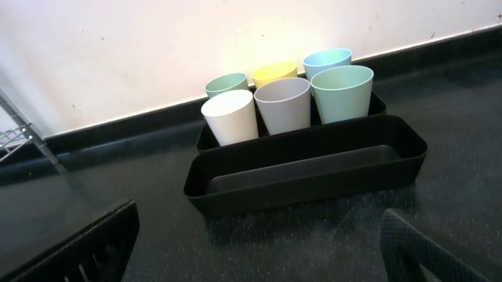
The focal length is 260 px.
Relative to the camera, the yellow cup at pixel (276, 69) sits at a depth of 45 centimeters.
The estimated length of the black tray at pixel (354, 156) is 26 centimeters.
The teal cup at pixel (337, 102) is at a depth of 31 centimeters.
